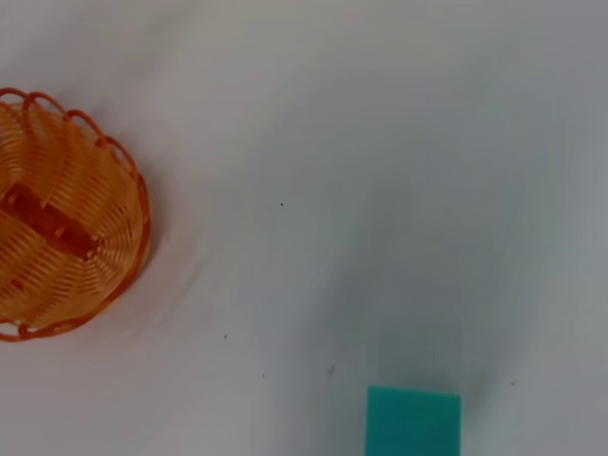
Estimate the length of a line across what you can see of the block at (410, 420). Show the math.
Physical span ≈ 4.3 cm
Opposite edges: (366, 420), (461, 420)
Span in pixels = 461 − 366 = 95 px
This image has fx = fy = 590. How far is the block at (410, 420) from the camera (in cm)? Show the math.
Depth = focal length × physical span / span in pixels = 590 × 4.3 / 95 = 26.7 cm
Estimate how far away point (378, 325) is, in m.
0.323
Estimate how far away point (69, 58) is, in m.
0.377
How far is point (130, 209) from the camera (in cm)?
35.2
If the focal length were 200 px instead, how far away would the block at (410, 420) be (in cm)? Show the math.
Depth = focal length × physical span / span in pixels = 200 × 4.3 / 95 = 9.1 cm
